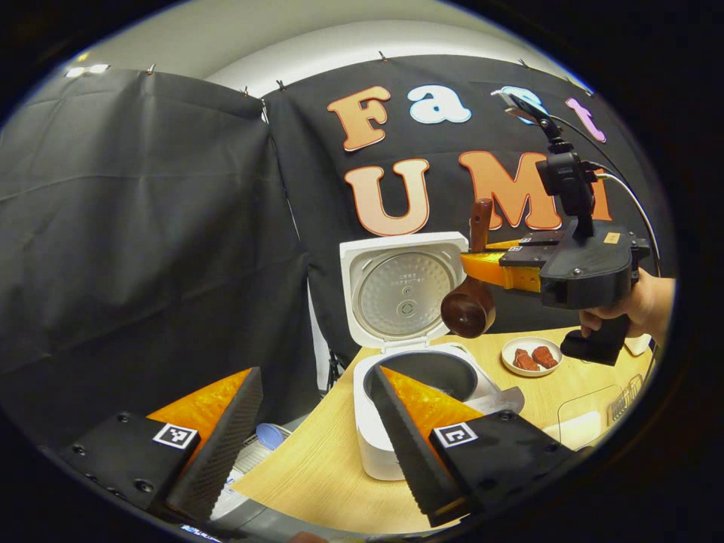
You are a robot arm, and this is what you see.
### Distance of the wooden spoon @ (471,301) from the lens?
28.1 centimetres

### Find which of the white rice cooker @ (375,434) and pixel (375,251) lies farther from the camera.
pixel (375,251)

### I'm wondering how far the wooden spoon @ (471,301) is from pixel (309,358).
100.1 centimetres

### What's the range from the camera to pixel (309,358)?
109.2 centimetres

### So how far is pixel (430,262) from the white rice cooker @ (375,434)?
31.7 centimetres

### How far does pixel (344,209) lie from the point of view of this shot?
98.7 centimetres

